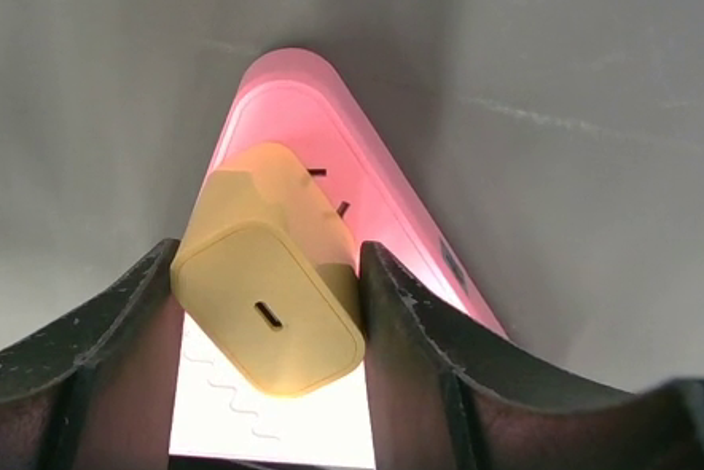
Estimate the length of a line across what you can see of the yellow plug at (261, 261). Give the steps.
Physical span: about 5.0 cm
Edge pixels: (206, 183), (341, 375)
Span in pixels = sqrt((341 - 206)^2 + (375 - 183)^2) = 235 px
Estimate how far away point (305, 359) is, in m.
0.128
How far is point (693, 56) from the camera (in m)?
0.154
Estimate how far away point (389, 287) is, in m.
0.111
